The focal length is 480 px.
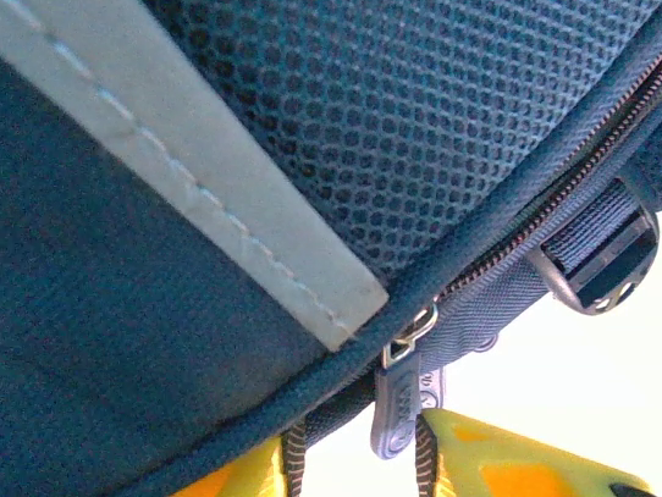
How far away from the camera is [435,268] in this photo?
6.6 cm

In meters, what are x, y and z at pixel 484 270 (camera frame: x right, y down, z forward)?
(0.026, 0.004, 0.081)

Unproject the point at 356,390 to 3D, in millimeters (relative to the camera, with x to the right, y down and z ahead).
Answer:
(5, 27, 91)

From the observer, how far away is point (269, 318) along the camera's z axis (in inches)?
2.43

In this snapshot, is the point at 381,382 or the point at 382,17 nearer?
the point at 382,17

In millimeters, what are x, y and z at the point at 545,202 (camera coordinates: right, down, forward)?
(37, -8, 81)

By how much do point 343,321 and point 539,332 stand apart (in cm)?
13.6

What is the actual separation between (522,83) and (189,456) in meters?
0.066

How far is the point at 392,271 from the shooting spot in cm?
6.6

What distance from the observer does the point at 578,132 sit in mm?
68

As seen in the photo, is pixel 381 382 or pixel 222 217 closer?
pixel 222 217

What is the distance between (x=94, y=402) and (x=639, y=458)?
28.3cm

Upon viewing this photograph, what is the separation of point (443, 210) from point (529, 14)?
0.027 m

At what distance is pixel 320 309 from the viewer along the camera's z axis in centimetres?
6.3

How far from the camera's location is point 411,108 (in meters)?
0.059

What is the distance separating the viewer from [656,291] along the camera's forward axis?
207mm

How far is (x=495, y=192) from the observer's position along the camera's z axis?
67 mm

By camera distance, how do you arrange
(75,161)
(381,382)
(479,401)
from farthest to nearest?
(479,401), (381,382), (75,161)

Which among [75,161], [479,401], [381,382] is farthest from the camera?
[479,401]

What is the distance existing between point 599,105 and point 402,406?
0.202 ft

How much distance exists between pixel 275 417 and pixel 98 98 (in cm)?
4.4

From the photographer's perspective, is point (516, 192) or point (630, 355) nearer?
point (516, 192)

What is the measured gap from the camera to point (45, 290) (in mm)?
52
